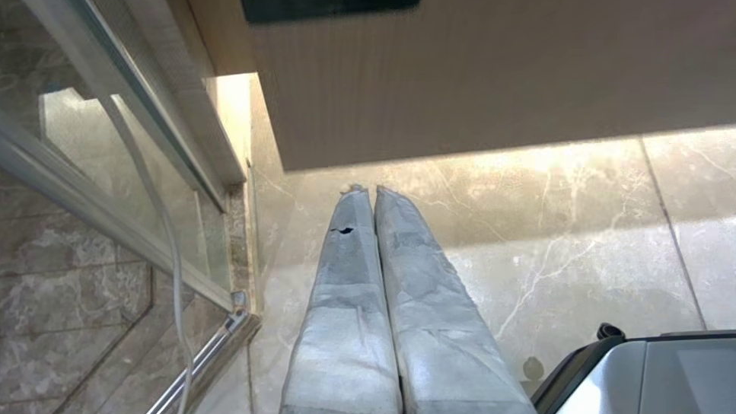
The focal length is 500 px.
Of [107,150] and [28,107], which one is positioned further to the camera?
[107,150]

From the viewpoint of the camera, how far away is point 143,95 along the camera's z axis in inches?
12.94

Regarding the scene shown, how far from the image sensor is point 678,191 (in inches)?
25.61

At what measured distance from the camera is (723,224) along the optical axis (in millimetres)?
640

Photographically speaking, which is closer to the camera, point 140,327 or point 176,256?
point 176,256

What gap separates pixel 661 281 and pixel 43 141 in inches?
25.36

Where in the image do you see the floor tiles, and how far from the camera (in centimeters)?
[602,214], 63.2 centimeters

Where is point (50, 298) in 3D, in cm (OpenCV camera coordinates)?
(-35.5, 10.2, 51.4)

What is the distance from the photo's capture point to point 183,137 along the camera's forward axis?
41.1 cm

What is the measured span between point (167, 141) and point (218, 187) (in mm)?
149

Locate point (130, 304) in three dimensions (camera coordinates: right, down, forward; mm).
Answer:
(-266, 108, 522)

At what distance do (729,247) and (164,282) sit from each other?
678 mm

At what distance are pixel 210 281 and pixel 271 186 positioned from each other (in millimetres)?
201

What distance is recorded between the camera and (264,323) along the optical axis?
1.797 feet

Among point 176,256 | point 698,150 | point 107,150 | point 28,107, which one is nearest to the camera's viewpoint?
point 28,107

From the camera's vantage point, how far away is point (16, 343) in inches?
19.38

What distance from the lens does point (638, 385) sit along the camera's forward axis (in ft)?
1.160

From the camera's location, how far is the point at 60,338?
498 millimetres
